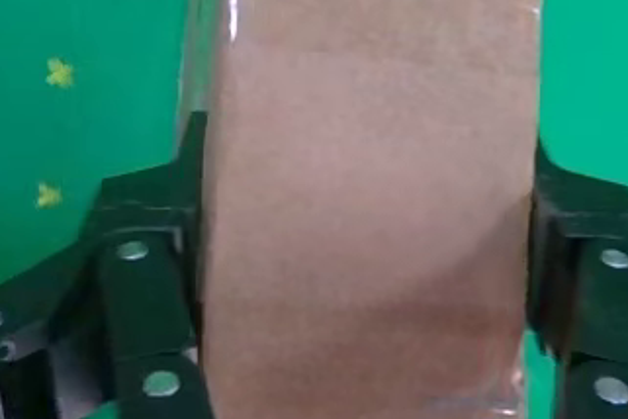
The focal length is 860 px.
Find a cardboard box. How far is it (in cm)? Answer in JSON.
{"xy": [376, 38], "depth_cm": 13.0}
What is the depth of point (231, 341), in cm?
12.6
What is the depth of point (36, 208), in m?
0.363
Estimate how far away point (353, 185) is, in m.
0.129
